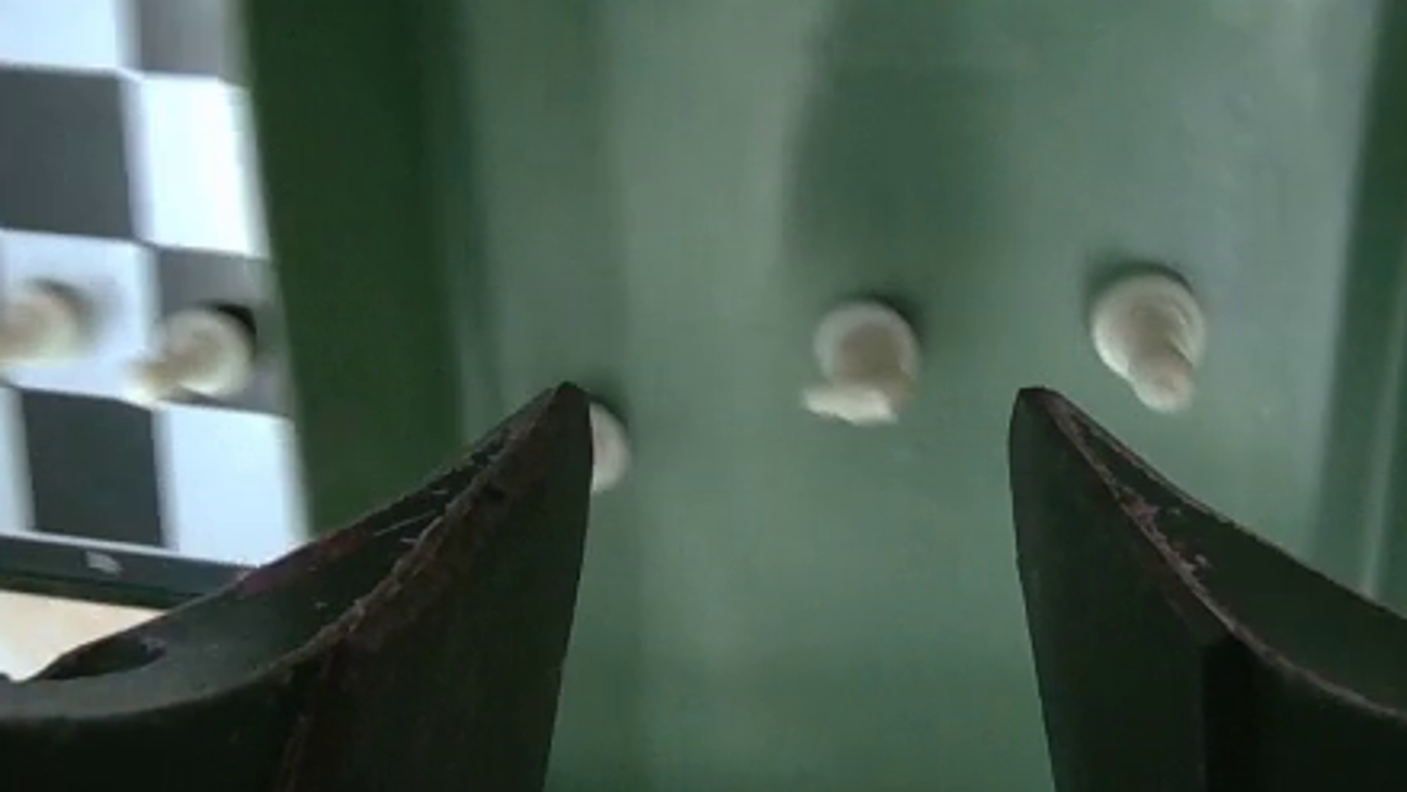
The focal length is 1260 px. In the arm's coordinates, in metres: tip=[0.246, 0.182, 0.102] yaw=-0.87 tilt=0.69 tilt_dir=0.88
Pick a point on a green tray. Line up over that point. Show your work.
Green tray: at (600, 168)
Going straight down, the gripper lands at: (871, 267)
Gap right in the picture ≈ -0.050 m
Gap up in the picture ≈ 0.017 m
Picture right, in the arm's axes = (cos(yaw), sin(yaw)) = (cos(-0.87), sin(-0.87)) = (0.645, -0.764)
Picture up, in the arm's axes = (-sin(yaw), cos(yaw)) = (0.764, 0.645)
Move = gap right × picture right + gap up × picture up = -0.050 × (0.645, -0.764) + 0.017 × (0.764, 0.645) = (-0.019, 0.049) m
Target = tip + move = (0.246, 0.182) + (-0.019, 0.049) = (0.227, 0.231) m
Length of the move = √((-0.019)² + 0.049²) = 0.053 m
Lined up before moving (within 0.02 m)? 0.053 ≥ 0.02, so no
